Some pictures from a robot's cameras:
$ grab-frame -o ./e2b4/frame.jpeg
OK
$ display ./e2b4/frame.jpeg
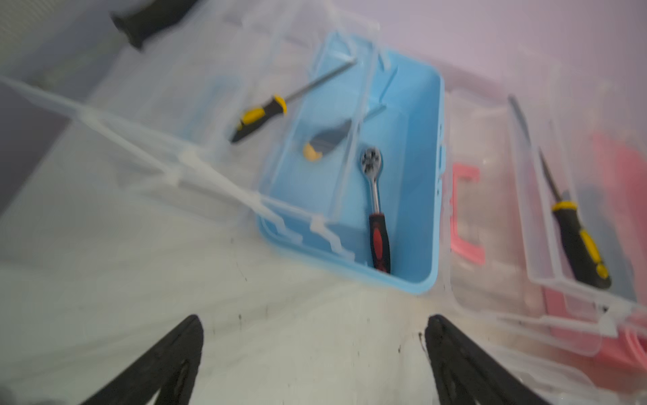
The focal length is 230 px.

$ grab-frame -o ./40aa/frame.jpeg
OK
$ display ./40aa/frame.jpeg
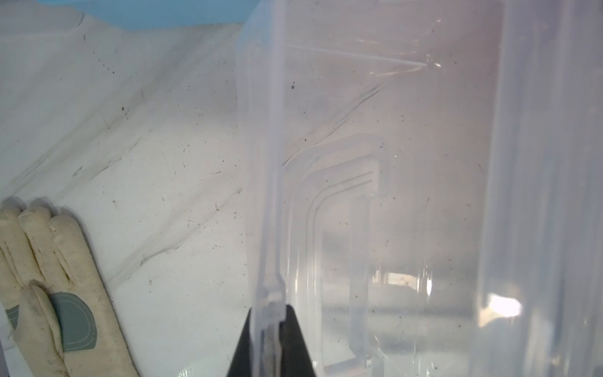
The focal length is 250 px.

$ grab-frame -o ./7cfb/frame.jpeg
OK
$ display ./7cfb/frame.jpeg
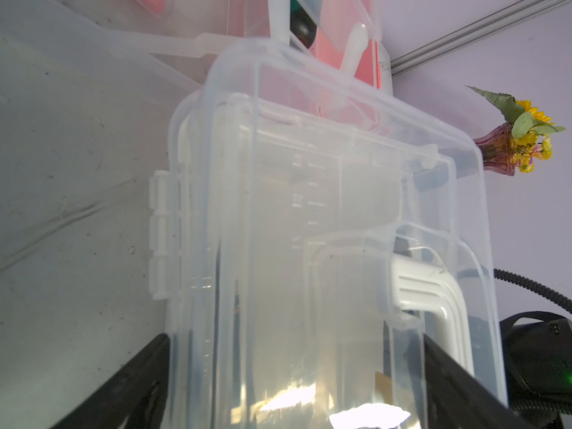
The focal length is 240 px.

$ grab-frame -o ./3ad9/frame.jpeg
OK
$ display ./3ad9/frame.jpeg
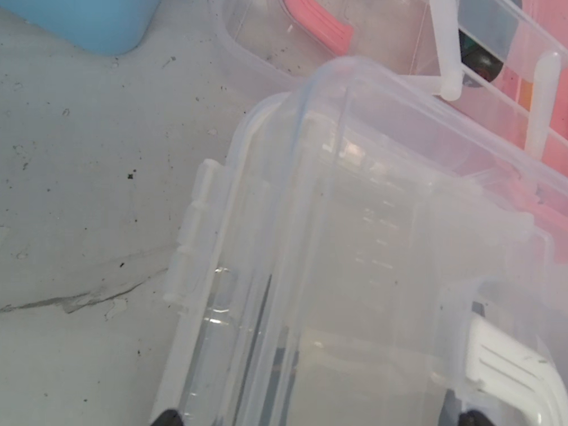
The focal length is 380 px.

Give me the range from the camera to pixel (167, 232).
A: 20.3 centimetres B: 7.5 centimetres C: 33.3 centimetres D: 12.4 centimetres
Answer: A: 20.3 centimetres
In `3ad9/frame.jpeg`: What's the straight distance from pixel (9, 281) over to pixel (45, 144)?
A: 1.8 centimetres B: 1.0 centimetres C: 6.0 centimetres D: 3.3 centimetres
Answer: C: 6.0 centimetres
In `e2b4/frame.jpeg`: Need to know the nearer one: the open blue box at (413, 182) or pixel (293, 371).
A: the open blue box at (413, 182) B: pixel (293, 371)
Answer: B: pixel (293, 371)
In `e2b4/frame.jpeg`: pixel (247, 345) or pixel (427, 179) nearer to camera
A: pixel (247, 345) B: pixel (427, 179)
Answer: A: pixel (247, 345)
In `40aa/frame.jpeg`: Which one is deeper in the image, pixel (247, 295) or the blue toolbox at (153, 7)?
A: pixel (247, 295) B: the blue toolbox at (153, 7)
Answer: A: pixel (247, 295)
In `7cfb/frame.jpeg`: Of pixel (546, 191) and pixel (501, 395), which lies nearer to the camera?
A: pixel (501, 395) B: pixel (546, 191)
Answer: A: pixel (501, 395)
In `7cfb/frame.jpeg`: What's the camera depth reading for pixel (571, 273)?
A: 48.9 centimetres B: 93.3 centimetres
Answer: A: 48.9 centimetres
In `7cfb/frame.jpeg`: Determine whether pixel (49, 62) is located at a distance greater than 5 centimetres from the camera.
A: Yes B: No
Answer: A: Yes
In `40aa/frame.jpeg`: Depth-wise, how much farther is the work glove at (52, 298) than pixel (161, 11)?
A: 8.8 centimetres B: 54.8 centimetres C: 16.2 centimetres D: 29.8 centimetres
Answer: A: 8.8 centimetres
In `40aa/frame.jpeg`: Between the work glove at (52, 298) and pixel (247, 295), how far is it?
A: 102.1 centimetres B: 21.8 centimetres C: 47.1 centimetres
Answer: B: 21.8 centimetres
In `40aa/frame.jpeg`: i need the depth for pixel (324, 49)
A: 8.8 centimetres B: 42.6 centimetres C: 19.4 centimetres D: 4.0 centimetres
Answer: C: 19.4 centimetres
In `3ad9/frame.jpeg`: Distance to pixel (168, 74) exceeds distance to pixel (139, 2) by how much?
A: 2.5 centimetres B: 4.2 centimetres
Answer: B: 4.2 centimetres
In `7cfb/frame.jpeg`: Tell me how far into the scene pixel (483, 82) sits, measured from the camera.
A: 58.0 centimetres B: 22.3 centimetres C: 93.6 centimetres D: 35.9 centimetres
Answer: A: 58.0 centimetres
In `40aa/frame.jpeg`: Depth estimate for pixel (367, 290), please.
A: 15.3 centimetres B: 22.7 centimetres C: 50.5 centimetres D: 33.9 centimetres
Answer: B: 22.7 centimetres
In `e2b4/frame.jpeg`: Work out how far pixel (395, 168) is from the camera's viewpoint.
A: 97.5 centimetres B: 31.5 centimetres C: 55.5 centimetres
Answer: B: 31.5 centimetres
